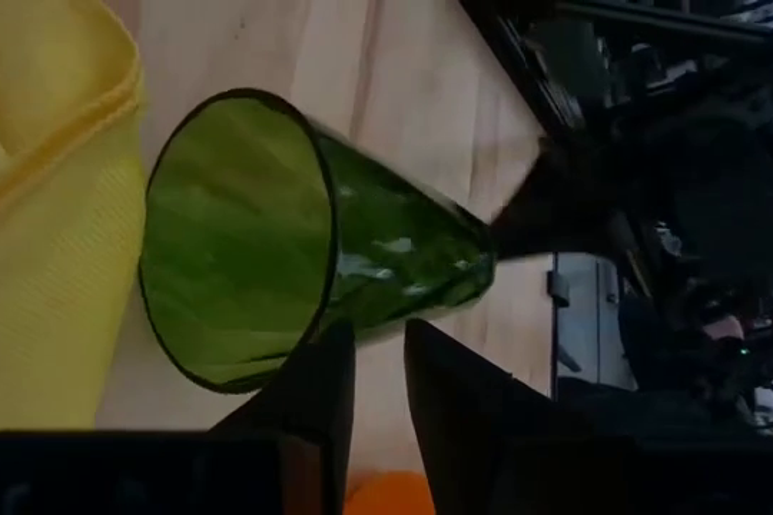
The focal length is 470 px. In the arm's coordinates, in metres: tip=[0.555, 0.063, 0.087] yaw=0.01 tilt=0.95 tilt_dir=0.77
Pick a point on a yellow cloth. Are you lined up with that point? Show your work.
Yellow cloth: at (16, 178)
Spot straight below the gripper: (197, 355)
Gap right in the picture ≈ -0.071 m
Gap up in the picture ≈ 0.035 m
Picture right, in the arm's axes = (cos(yaw), sin(yaw)) = (cos(0.01), sin(0.01)) = (1.000, 0.010)
Picture up, in the arm's axes = (-sin(yaw), cos(yaw)) = (-0.010, 1.000)
Move = gap right × picture right + gap up × picture up = -0.071 × (1.000, 0.010) + 0.035 × (-0.010, 1.000) = (-0.071, 0.034) m
Goal = tip + move = (0.555, 0.063) + (-0.071, 0.034) = (0.484, 0.097) m
Distance to move = √((-0.071)² + 0.034²) = 0.079 m
Lined up (within 0.02 m)? 0.079 ≥ 0.02, so no
